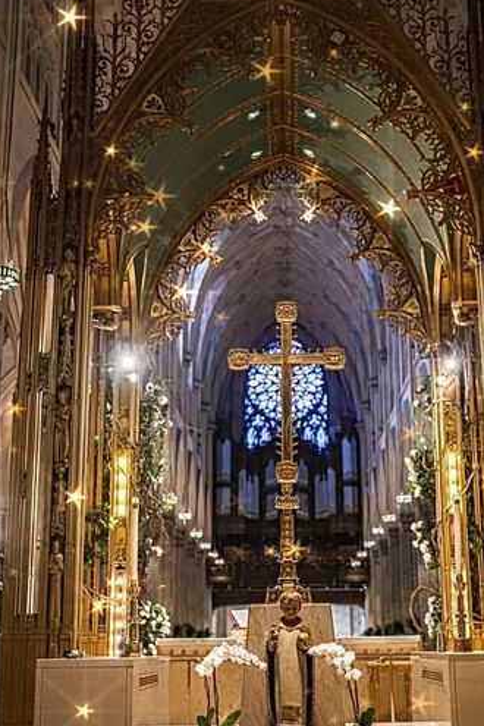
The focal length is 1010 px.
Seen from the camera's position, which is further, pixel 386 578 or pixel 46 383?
pixel 386 578

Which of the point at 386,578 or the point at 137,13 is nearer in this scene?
the point at 137,13

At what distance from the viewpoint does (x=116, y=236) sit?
10201 mm

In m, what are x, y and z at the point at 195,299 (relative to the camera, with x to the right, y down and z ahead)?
(-1.24, -1.69, 27.18)

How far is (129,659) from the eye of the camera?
267 inches

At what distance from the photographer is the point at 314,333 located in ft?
126

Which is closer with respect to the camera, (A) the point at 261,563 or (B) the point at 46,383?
(B) the point at 46,383

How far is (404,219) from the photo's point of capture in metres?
10.8

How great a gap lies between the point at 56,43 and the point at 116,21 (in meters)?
8.21

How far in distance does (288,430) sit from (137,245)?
11.8 feet

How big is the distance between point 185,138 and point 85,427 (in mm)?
3777

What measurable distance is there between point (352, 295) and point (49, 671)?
25.7 m

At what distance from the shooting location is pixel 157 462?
1481 cm

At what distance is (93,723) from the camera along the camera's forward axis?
261 inches

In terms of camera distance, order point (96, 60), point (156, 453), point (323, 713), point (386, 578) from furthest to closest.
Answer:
point (386, 578), point (156, 453), point (96, 60), point (323, 713)

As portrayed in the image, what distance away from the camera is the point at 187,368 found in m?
30.9

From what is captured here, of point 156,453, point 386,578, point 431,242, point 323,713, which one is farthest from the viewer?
point 386,578

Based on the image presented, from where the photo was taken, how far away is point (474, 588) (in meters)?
9.88

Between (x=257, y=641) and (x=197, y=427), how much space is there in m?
27.0

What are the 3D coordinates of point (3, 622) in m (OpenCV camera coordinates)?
(-1.78, 1.94, 7.50)

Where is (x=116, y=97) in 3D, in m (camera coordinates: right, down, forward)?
(-1.07, -2.26, 8.72)

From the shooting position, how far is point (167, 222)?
433 inches

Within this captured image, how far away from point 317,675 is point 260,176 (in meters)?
5.91
